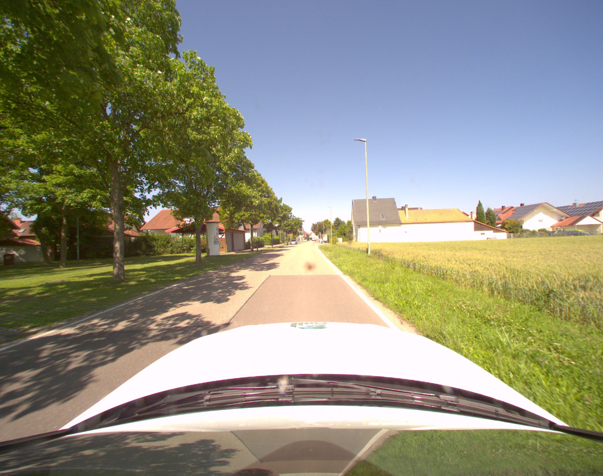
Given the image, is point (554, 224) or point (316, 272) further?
point (554, 224)

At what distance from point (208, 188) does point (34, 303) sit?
11207 millimetres

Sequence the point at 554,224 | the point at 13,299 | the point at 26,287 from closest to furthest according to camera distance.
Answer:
the point at 13,299, the point at 26,287, the point at 554,224

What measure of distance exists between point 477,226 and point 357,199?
2448 centimetres

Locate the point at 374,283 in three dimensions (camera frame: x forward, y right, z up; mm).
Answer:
(6543, 1983, -1345)

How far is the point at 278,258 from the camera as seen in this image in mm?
17521

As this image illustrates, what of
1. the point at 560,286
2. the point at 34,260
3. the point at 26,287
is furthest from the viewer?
the point at 34,260

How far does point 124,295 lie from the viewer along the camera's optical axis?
671 cm

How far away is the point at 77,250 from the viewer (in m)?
19.7

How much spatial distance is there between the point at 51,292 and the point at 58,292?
15cm

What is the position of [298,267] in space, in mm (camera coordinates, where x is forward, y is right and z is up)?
(11684, -388, -1578)

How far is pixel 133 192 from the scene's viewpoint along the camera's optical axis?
1067cm

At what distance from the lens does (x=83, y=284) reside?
26.6ft

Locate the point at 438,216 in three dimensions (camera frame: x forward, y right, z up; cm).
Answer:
(4747, 2787, 416)

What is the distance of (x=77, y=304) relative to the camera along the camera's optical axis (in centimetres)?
584

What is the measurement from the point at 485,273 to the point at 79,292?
11.8m

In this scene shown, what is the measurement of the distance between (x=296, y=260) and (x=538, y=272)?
11.7 meters

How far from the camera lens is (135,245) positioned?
26.0 metres

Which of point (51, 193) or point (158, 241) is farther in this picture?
point (158, 241)

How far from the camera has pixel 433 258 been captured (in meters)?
9.25

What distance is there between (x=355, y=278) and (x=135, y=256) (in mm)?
27575

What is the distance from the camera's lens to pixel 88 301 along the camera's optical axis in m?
6.12

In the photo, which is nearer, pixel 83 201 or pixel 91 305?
pixel 91 305
